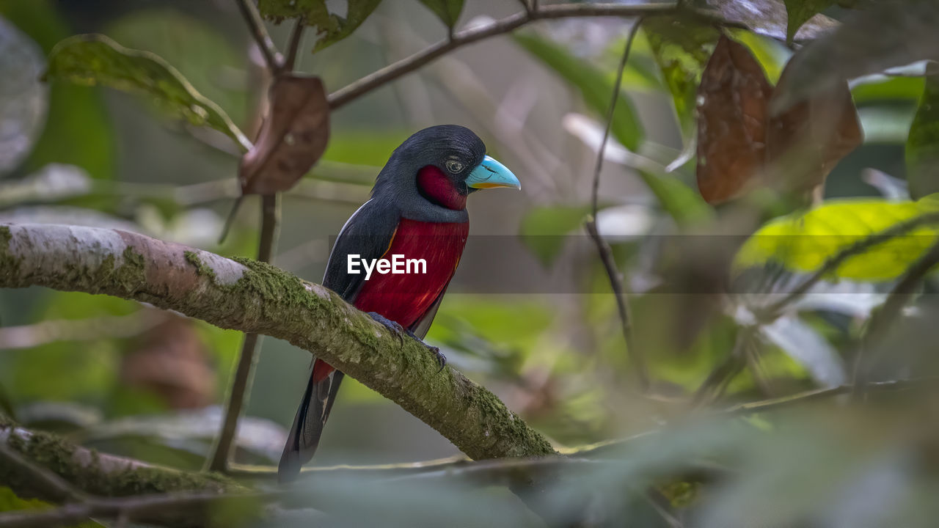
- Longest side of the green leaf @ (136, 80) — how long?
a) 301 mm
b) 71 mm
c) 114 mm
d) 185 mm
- c
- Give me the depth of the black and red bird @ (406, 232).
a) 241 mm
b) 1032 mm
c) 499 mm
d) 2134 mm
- c
